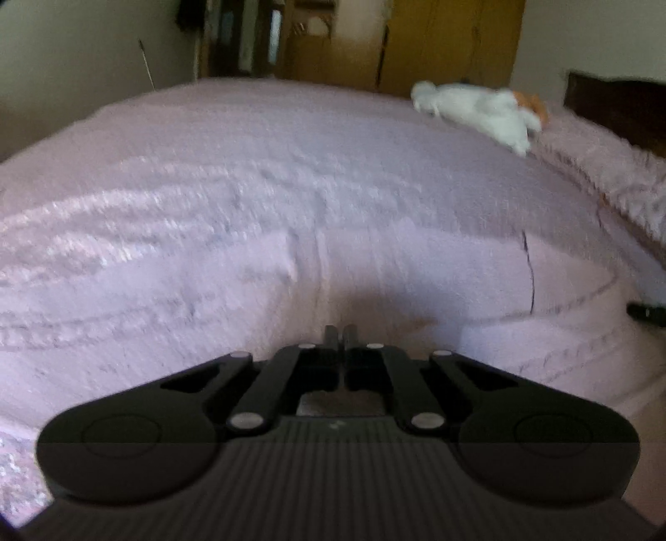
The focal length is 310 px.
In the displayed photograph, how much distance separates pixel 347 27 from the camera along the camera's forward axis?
2.014m

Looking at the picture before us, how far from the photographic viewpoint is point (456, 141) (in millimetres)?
692

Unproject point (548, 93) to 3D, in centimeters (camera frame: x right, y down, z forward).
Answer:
(160.4, -125.4, 170.1)

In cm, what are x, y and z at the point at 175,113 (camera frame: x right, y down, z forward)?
(-35.9, -31.9, 56.1)

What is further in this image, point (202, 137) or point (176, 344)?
point (202, 137)

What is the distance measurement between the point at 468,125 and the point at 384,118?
36.4 cm

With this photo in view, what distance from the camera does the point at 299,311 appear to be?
0.193m

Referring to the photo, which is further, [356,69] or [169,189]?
[356,69]

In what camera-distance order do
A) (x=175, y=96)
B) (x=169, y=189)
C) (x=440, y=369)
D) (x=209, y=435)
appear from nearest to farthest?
1. (x=209, y=435)
2. (x=440, y=369)
3. (x=169, y=189)
4. (x=175, y=96)

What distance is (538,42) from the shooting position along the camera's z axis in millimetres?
1683

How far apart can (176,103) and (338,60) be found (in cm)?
203.0

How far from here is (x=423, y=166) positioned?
1.549ft

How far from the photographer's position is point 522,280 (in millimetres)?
261

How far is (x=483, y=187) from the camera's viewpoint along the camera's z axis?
44.5cm

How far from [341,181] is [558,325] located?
28.8cm

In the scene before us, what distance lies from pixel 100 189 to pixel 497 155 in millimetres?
800

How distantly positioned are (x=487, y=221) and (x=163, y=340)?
1.179 feet

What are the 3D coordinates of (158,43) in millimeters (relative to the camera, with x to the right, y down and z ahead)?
(-1462, -1744, 1744)

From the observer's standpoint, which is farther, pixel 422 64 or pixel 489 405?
pixel 422 64

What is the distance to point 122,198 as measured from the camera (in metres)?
0.265

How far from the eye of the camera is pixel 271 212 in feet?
0.950

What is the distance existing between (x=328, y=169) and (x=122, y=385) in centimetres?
34.2

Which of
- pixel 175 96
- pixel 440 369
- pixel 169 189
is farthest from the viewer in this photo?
pixel 175 96
